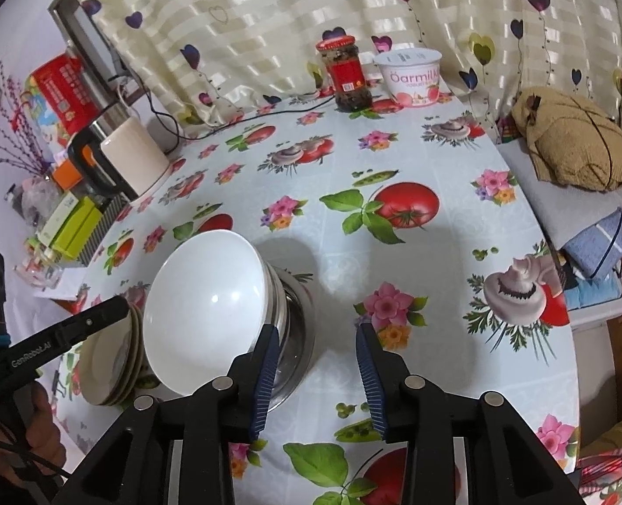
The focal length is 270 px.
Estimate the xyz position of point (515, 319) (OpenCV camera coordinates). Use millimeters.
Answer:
(154, 49, 155)

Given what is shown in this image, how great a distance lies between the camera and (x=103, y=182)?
1.375 ft

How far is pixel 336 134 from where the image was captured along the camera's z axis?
386mm

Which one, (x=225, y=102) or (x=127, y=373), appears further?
(x=225, y=102)

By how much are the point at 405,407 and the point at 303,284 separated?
18.1cm

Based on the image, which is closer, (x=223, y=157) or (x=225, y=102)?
(x=223, y=157)

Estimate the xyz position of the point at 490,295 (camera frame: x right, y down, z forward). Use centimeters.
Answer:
(14.0, 3.3, 17.4)

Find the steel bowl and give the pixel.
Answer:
(294, 340)

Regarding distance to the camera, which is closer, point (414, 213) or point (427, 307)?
point (427, 307)

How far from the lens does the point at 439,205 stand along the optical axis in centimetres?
24.3

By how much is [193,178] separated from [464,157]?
0.459 m

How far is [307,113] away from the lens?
474 mm

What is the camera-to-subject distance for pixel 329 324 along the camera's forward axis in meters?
0.212

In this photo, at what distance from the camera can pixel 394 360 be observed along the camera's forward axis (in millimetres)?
87

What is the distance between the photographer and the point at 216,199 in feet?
1.277

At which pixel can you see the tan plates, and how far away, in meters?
[114,358], 0.245 meters

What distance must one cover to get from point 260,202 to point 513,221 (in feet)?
0.964

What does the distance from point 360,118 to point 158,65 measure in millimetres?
485

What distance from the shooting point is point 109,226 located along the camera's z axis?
0.543 metres

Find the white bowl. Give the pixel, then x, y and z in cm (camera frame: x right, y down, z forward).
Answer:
(211,305), at (-7.7, 4.1, 19.6)
